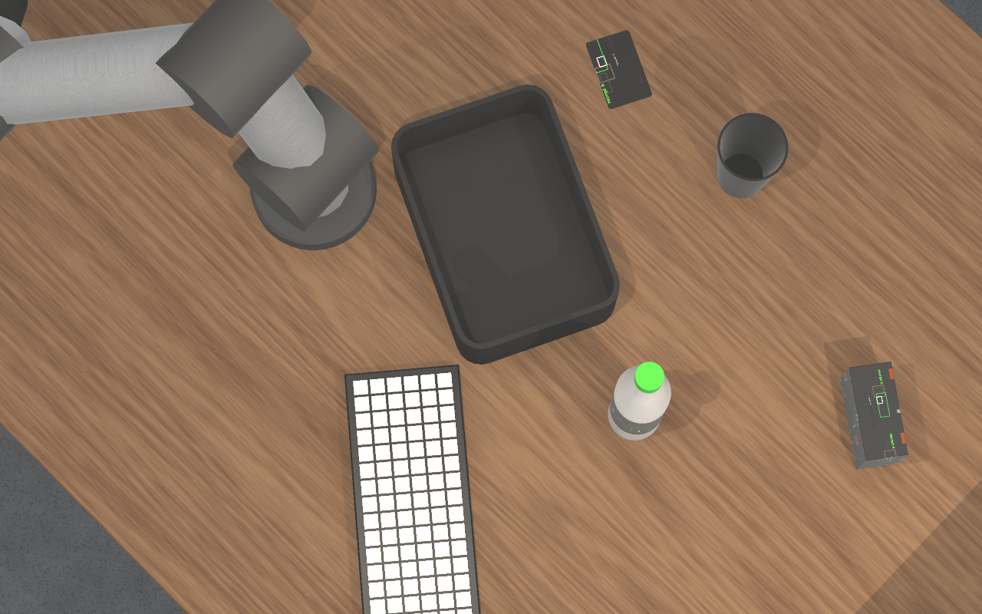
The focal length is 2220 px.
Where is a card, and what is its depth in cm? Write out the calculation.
Position in the image: (618, 69)
Edge pixels: (606, 36), (631, 102)
Size in pixels = sqrt((631 - 606)^2 + (102 - 36)^2) = 71 px
Real size ≈ 8.5 cm
Depth = focal length * real size / size in pixels = 2220 * 8.5 / 71 = 265.8 cm
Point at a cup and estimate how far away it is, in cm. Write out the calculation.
Position in the image: (749, 153)
Edge pixels: (752, 113), (752, 195)
Size in pixels = 195 - 113 = 82 px
Real size ≈ 9.5 cm
Depth = focal length * real size / size in pixels = 2220 * 9.5 / 82 = 257.2 cm
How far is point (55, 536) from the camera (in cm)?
335.9
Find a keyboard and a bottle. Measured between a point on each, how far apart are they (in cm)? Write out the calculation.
Keyboard: at (412, 492), depth ≈ 248.1 cm
Bottle: at (639, 401), depth ≈ 234.4 cm
Offset in the image plane ≈ 26.7 cm
Depth offset = 248.1 - 234.4 = 13.7 cm
Straight-line distance = sqrt(offset in the image plane^2 + depth offset^2) = sqrt(26.7^2 + 13.7^2) = 30.0 cm
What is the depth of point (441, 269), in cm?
254.8
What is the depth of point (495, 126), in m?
2.586
